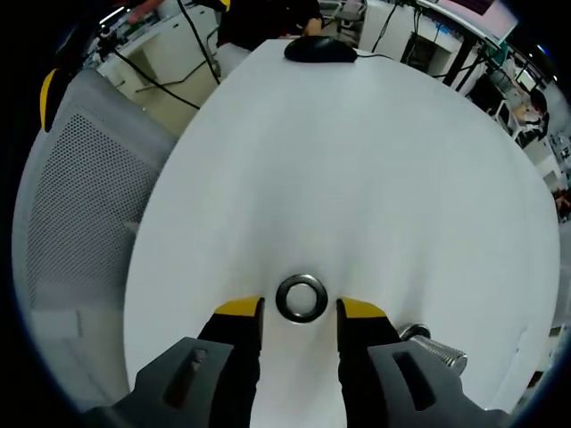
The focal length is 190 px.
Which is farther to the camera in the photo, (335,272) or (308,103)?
(308,103)

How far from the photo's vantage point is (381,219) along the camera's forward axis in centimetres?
13.6

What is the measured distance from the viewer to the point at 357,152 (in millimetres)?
154

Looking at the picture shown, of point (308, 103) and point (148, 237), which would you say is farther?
point (308, 103)

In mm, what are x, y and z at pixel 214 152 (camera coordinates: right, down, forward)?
(-72, -61, 158)

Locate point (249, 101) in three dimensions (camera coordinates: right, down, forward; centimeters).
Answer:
(-4.7, -12.9, 17.7)

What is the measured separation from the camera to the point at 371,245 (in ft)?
0.43

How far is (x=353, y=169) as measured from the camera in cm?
14.9

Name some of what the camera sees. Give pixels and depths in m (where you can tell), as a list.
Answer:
- steel washer (302, 298): 0.122 m
- threaded metal bolt (434, 349)
- white table (357, 160): 0.151 m

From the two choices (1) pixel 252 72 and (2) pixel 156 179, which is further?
(1) pixel 252 72

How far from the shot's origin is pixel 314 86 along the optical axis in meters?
0.18

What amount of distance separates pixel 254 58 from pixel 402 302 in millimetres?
356

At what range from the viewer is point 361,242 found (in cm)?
13.2

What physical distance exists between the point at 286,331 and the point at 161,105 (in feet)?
6.85

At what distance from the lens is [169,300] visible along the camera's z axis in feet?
0.40

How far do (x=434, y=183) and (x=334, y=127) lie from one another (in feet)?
0.37

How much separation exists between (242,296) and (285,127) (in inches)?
5.83

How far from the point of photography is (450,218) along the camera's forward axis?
0.13 metres
